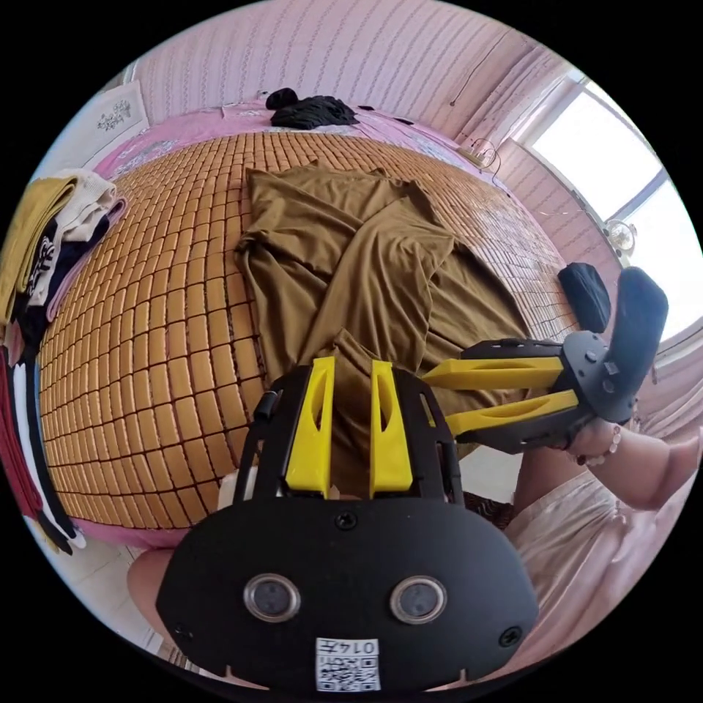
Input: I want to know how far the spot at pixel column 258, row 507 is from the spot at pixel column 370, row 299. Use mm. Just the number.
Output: 208
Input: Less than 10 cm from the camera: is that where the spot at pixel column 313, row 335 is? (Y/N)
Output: N
